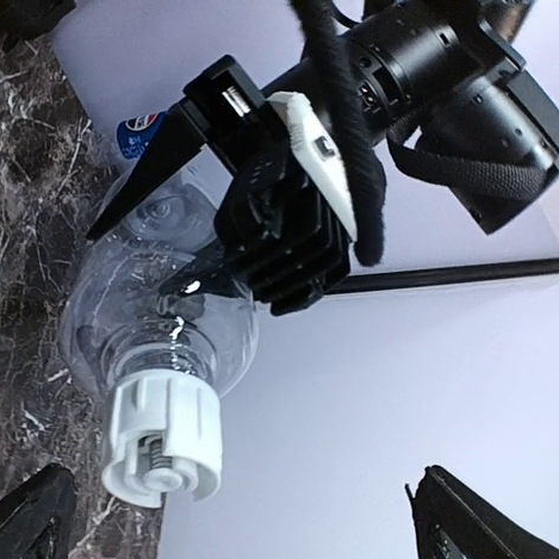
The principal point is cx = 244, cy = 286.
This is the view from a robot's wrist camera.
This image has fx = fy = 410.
> Express the bottle's location in a fingertip-centered frame whose axes match the camera (x right, y down, z forward). Units: mm.
(-24, -39, 18)
